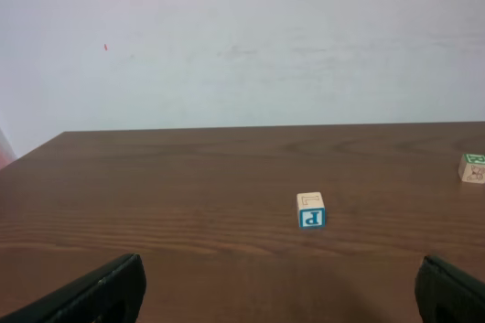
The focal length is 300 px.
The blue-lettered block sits 25.6 cm from the gripper's fingertips.
